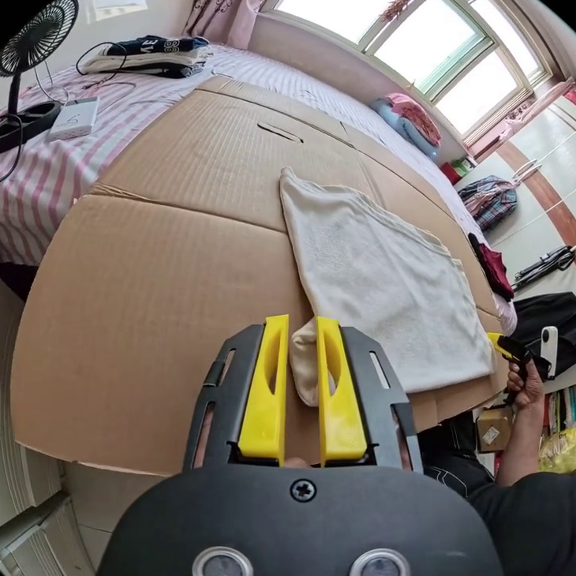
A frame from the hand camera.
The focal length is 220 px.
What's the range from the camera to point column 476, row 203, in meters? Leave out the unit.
2.216
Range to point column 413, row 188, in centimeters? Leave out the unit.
92.9
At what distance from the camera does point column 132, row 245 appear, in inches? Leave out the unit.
9.6
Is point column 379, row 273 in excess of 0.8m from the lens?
no
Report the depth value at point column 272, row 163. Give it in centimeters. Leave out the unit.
46.4
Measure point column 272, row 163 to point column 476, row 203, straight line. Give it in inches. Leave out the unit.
125.8
